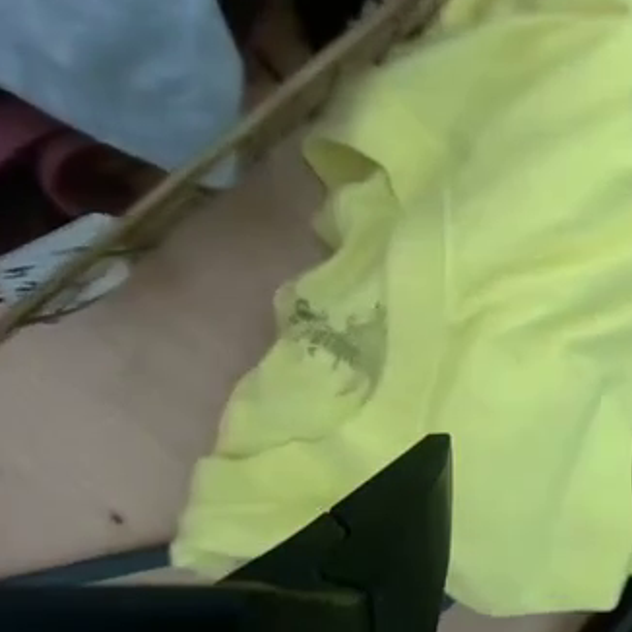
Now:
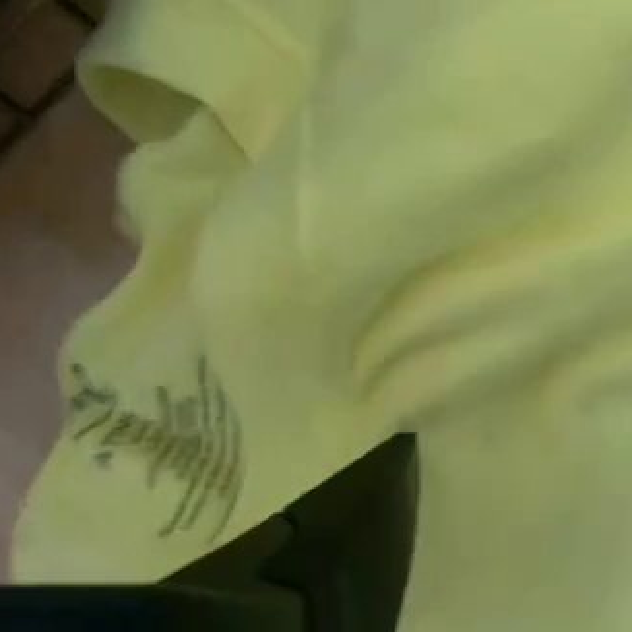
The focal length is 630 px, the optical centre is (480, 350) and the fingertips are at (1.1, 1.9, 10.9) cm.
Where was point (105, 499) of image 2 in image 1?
[309, 372]
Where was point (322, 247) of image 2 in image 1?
[454, 257]
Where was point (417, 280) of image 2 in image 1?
[497, 276]
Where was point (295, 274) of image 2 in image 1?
[439, 268]
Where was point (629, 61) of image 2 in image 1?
[615, 181]
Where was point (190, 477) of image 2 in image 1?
[356, 367]
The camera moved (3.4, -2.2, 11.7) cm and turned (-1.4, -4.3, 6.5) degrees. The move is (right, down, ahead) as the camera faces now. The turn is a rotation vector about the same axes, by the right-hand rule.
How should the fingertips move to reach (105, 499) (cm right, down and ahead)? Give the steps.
Same point in image 1: (309, 372)
Lens distortion: small
With the camera's turn undone = (309, 372) rotated by (1.4, 4.3, -6.5) degrees = (362, 373)
Disparity in x = 362 - 105 = 257 px
Pixels from centre = 362 - 480 = -118 px
Depth = (focal length · move right - pixels from centre · move ahead) / disparity = (630 · 3.4 - (-118) · 11.7) / 257 = (2142 - (-1380.6)) / 257 = 3522.6 / 257 = 13.7 cm
Right of the camera = (x - centre x) · depth / focal length = (105 - 480) · 13.7 / 630 = -8.2 cm
Down from the camera = (y - centre y) · depth / focal length = (499 - 350) · 13.7 / 630 = 3.2 cm
Offset = (right, down, depth) - fingertips = (-8.2, 3.2, 13.7) - (1.1, 1.9, 10.9) = (-9.3, 1.3, 2.8) cm
Between the fingers? no
